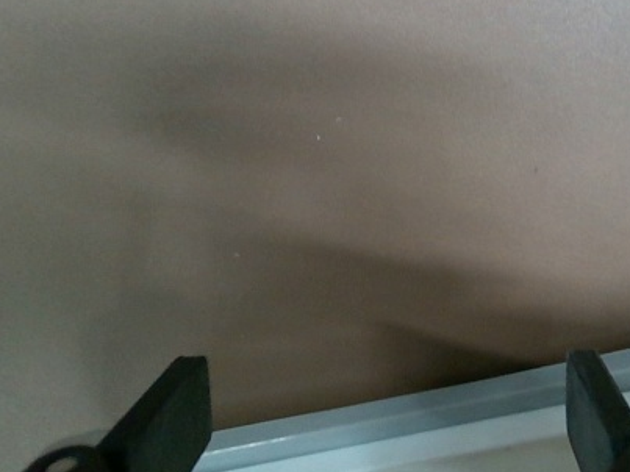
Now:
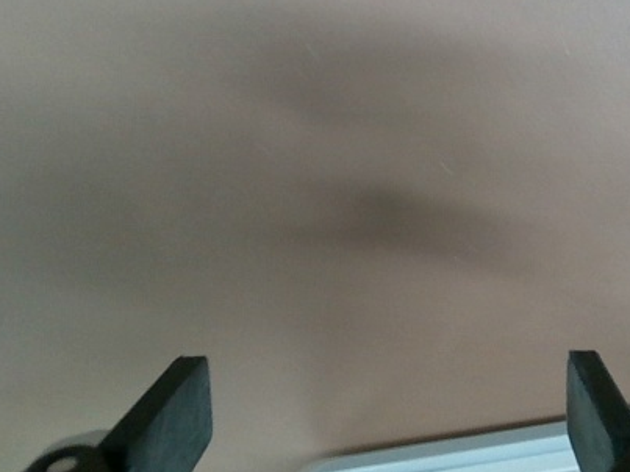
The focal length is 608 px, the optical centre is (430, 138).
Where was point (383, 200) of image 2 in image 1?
[192, 33]
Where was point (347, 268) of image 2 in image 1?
[136, 146]
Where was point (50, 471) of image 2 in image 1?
on the gripper
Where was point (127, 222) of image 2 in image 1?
out of view
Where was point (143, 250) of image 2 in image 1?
out of view
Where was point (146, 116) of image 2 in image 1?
out of view
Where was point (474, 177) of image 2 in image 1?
out of view
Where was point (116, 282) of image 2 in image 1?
out of view
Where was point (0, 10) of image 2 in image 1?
out of view
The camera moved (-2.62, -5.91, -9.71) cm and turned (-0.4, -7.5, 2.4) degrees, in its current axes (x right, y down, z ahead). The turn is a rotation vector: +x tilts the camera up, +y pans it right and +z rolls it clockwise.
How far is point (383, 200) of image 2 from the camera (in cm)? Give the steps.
Match in image 1: (192, 33)
Lens distortion: small
Without the rotation = (192, 33) rotated by (0.4, 7.5, -2.4) degrees = (276, 41)
Disparity in y = 41 - 200 = -159 px
Pixels from centre = 41 - 138 = -97 px
Depth = (focal length · move down - pixels from centre · move ahead) / disparity = (608 · (-5.91) - (-97) · (-9.71)) / (-159) = (-3593.28 - 941.87) / (-159) = -4535.15 / (-159) = 28.5 cm
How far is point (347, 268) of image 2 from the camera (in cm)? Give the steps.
Match in image 1: (136, 146)
Lens distortion: small
Without the rotation = (136, 146) rotated by (0.4, 7.5, -2.4) degrees = (229, 152)
Disparity in x = 229 - 347 = -118 px
Pixels from centre = 229 - 430 = -201 px
Depth = (focal length · move right - pixels from centre · move ahead) / disparity = (608 · (-2.62) - (-201) · (-9.71)) / (-118) = (-1592.96 - 1951.71) / (-118) = -3544.67 / (-118) = 30.0 cm
